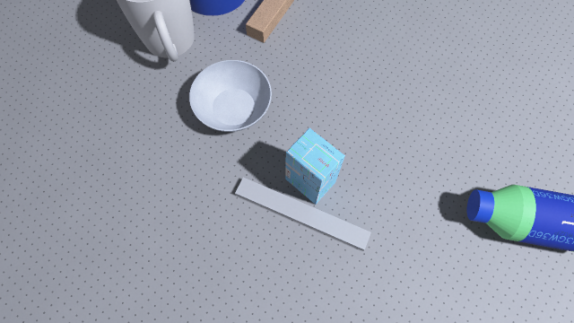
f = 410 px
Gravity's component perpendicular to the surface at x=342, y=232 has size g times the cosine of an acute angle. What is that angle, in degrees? 1
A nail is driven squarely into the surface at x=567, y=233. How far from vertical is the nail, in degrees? 43
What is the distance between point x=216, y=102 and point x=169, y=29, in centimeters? 9.1
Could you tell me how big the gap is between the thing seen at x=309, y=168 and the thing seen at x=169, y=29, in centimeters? 16.9
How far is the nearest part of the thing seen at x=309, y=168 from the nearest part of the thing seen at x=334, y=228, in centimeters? 0.6
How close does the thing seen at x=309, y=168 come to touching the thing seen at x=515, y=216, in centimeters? 13.2
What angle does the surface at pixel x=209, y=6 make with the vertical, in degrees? 3
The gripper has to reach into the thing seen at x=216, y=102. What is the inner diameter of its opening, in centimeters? 8.4
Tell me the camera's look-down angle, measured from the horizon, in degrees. 68
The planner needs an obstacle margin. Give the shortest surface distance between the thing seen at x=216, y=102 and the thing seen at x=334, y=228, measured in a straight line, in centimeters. 4.8
